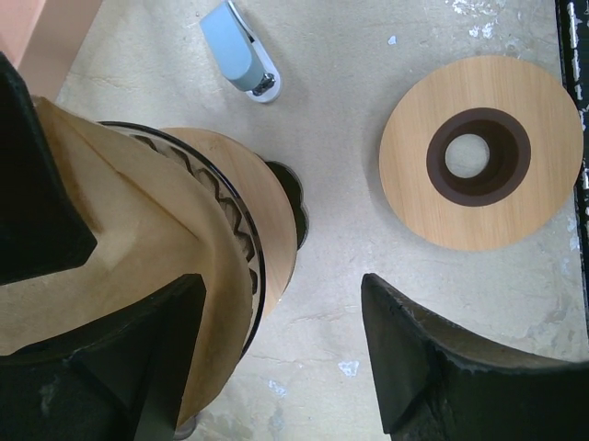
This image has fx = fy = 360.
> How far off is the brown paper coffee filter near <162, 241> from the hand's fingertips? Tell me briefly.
50 mm, roughly.
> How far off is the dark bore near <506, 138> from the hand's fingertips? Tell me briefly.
174 mm, roughly.
